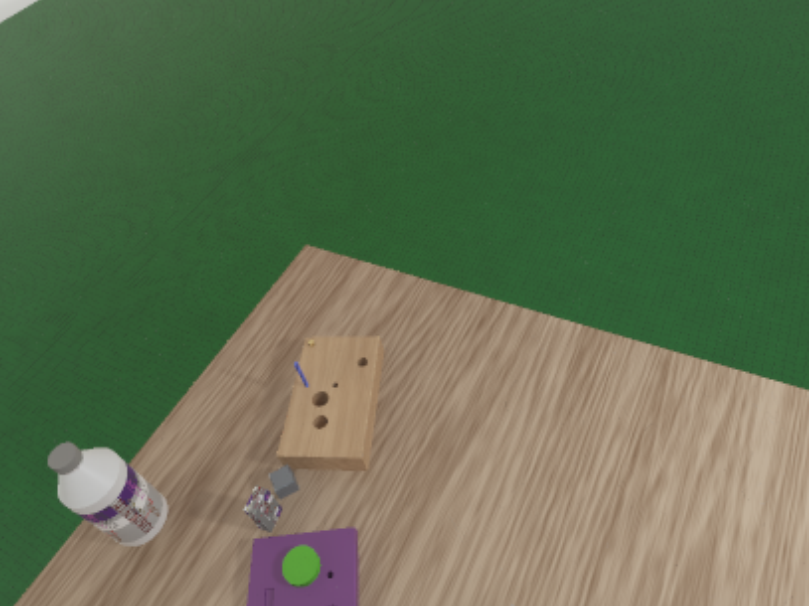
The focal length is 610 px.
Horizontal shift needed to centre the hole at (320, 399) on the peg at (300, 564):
20.0 cm
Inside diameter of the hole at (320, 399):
2.3 cm
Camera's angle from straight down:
40°
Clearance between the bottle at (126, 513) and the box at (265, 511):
12.7 cm
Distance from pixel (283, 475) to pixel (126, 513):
17.8 cm
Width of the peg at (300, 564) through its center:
4.1 cm
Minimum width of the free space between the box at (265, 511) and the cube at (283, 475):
0.9 cm
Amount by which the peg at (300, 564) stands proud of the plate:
1.0 cm
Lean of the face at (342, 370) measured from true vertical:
90°
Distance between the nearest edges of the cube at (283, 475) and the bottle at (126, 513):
13.8 cm
